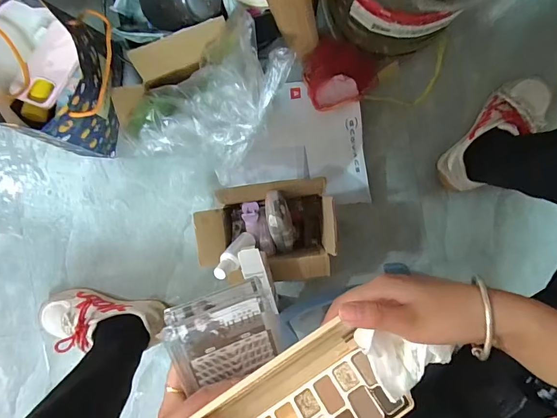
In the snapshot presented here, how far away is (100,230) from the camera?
76.3 centimetres

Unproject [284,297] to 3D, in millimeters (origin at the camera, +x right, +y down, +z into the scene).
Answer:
(13, 177, 756)

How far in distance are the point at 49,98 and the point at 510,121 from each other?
2.428 ft

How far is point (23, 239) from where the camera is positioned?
779mm

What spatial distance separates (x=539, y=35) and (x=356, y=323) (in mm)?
756

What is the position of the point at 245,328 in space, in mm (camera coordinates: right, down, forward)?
(-27, 97, 307)

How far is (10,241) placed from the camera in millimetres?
778

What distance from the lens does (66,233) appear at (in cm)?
76.6

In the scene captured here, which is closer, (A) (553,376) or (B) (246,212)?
(A) (553,376)

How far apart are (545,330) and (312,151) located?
0.538 m

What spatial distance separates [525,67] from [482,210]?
0.286 m

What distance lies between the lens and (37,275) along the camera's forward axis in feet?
2.535

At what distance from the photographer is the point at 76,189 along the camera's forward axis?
0.760m

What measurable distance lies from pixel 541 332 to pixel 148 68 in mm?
620

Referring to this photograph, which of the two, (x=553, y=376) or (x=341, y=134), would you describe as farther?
(x=341, y=134)

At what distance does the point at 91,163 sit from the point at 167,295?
307mm

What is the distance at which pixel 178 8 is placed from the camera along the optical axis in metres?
0.577

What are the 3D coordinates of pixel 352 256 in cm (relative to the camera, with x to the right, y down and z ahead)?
(14.7, 9.5, 75.1)

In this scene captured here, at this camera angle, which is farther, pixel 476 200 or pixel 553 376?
pixel 476 200

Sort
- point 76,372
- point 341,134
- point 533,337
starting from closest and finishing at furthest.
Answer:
point 533,337 < point 76,372 < point 341,134

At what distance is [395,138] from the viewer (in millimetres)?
736

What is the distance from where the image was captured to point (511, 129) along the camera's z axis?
603 mm

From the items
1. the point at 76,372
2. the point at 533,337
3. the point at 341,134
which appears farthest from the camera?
the point at 341,134
